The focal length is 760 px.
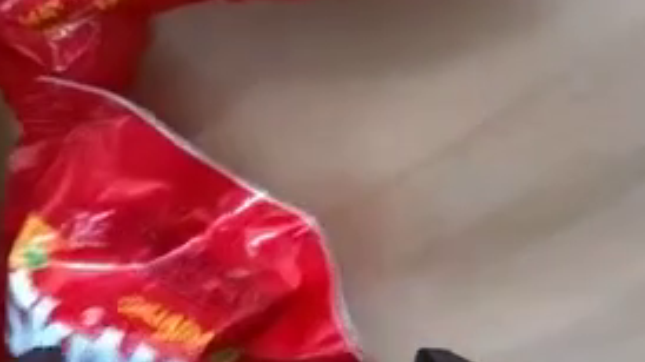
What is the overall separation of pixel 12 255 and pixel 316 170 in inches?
1.95

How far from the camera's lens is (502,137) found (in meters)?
0.118

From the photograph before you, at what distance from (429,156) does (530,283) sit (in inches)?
1.04

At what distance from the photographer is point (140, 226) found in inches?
4.41

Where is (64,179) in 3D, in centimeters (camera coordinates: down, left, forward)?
(0.0, 3.9, 11.2)

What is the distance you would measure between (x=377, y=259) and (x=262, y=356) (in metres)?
0.027

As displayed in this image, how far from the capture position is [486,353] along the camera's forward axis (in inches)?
5.15

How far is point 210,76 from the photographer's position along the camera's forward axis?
11.7 centimetres

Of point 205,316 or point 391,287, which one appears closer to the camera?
point 205,316

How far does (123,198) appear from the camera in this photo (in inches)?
4.39

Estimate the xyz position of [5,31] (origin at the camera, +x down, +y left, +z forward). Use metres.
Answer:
(-0.021, 0.043, 0.101)

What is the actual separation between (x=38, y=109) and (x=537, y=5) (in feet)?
0.233

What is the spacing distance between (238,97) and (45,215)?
35 millimetres

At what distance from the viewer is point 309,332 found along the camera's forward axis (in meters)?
0.110

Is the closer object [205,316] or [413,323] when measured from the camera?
[205,316]

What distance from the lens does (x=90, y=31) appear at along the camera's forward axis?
0.102m

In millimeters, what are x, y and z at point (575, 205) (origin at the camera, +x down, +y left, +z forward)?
(4, -36, 121)

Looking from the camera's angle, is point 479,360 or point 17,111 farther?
point 479,360

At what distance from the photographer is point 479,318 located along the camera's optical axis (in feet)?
0.422

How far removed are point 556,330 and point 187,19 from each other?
7.6 cm

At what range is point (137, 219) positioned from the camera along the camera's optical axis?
112 mm
